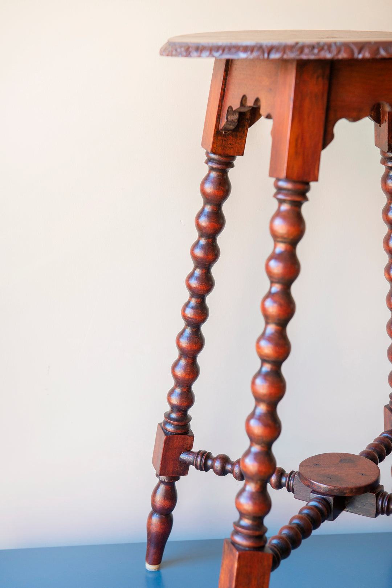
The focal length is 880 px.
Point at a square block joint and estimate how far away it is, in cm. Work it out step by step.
Location: (170, 452)
Edges: (169, 475), (172, 434)
Span in pixels = √((172 - 169)² + (475 - 434)²) = 41 px
True span ≈ 5.6 cm
Depth = focal length × true span / span in pixels = 880 × 5.6 / 41 = 120.2 cm
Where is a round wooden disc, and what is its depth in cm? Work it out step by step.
Location: (339, 474)
Edges: (298, 471), (379, 477)
Span in pixels = √((379 - 298)² + (477 - 471)²) = 81 px
True span ≈ 10.1 cm
Depth = focal length × true span / span in pixels = 880 × 10.1 / 81 = 109.7 cm
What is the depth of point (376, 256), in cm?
134.7
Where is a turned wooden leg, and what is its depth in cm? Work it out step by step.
Location: (187, 359)
Edges: (151, 567), (222, 155)
Span in pixels = √((222 - 151)² + (567 - 155)²) = 418 px
True span ≈ 55.2 cm
Depth = focal length × true span / span in pixels = 880 × 55.2 / 418 = 116.2 cm
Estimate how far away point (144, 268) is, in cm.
127.0
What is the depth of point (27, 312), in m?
1.239
